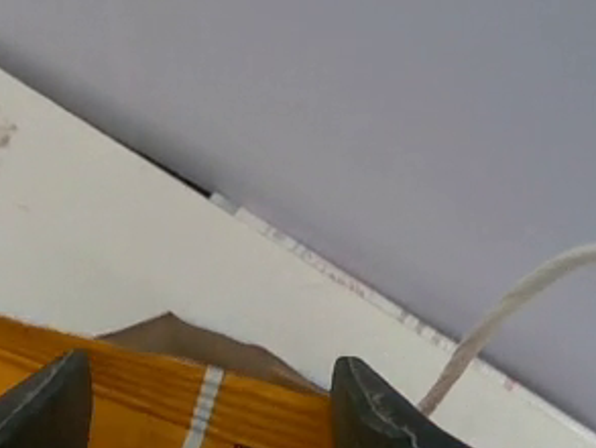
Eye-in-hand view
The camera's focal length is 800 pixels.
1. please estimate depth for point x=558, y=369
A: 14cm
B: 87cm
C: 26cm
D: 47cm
D: 47cm
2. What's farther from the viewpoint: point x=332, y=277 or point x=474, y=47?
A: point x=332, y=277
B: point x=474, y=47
A: point x=332, y=277
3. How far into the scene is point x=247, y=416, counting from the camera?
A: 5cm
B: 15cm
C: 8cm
B: 15cm
